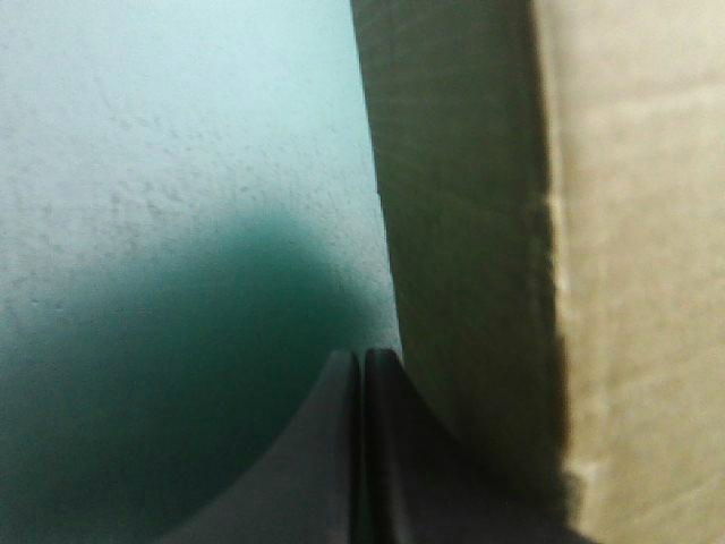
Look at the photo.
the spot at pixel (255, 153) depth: 377 mm.
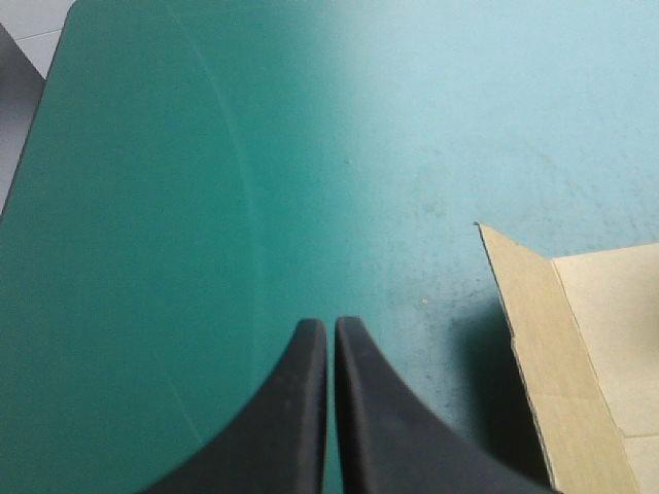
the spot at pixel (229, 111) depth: 427 mm.
